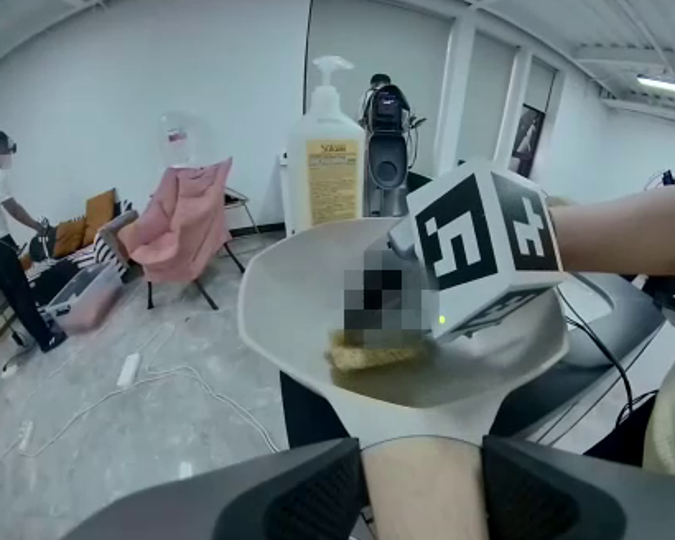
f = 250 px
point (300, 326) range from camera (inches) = 10.7
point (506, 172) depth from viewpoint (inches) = 4.2
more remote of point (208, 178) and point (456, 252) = point (208, 178)
